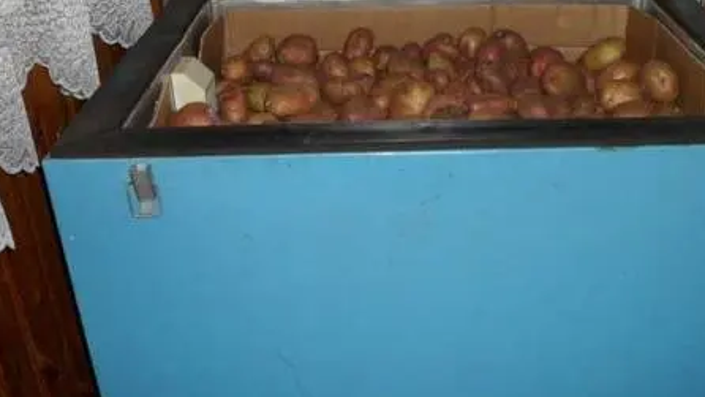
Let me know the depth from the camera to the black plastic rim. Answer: 1.40 m
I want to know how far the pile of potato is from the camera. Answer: 1.79 m
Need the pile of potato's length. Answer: 0.77 m
